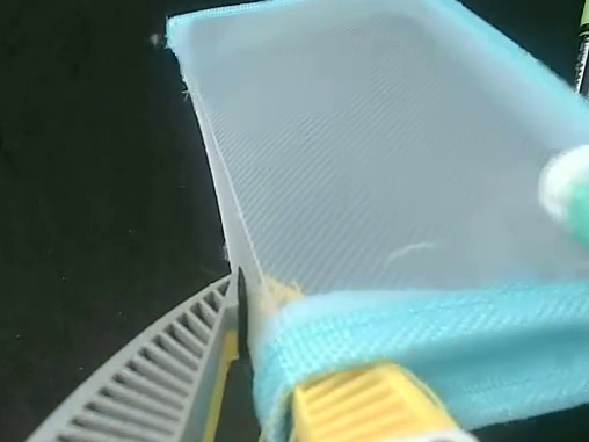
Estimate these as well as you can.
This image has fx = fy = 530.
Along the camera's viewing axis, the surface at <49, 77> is 29cm out.
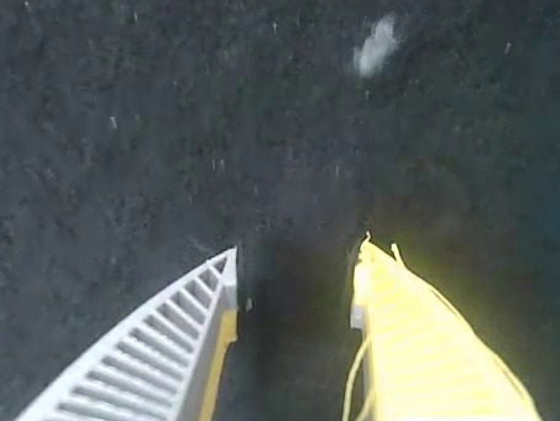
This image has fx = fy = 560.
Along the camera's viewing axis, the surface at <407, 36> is 14cm out.
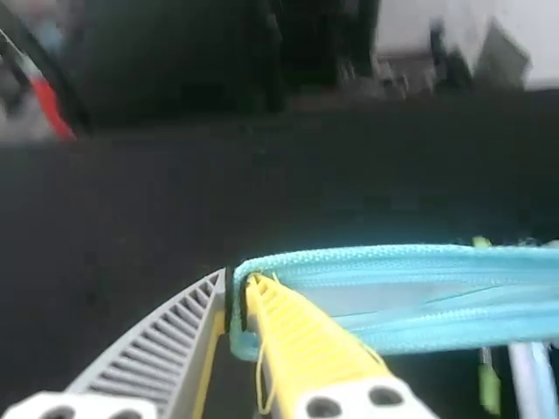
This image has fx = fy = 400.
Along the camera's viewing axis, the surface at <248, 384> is 31cm out.
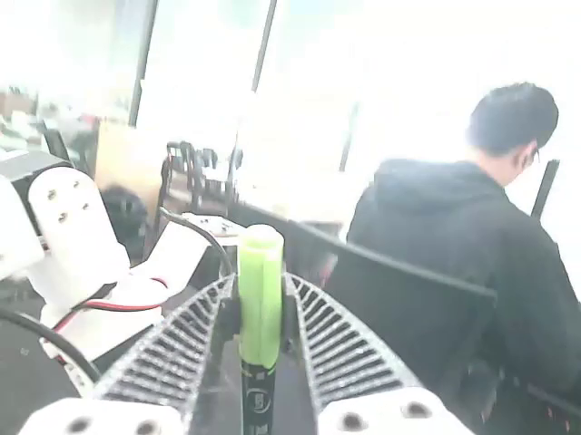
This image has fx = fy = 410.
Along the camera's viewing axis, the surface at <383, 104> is 247cm out.
